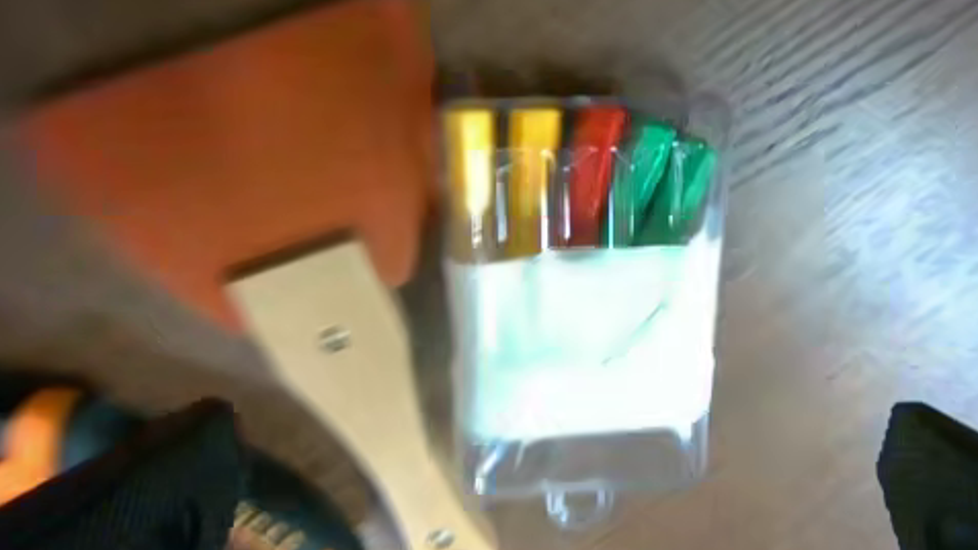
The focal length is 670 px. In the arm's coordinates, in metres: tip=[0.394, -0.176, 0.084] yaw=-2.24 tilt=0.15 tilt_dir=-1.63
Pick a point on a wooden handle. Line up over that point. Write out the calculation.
Wooden handle: at (347, 378)
Spot straight below the gripper: (519, 228)
Error right in the picture ~ -0.049 m
Error up in the picture ~ -0.052 m
Picture right, in the arm's axes = (cos(yaw), sin(yaw)) = (cos(-2.24), sin(-2.24)) = (-0.620, -0.784)
Picture up, in the arm's axes = (-sin(yaw), cos(yaw)) = (0.784, -0.620)
Move = error right * picture right + error up * picture up = -0.049 * (-0.620, -0.784) + (-0.052) * (0.784, -0.620) = (-0.010, 0.071) m
Goal = tip + move = (0.394, -0.176) + (-0.010, 0.071) = (0.384, -0.105) m
Length of the move = sqrt((-0.010)**2 + 0.071**2) = 0.072 m
Lined up before moving (within 0.02 m)? 0.072 >= 0.02, so no
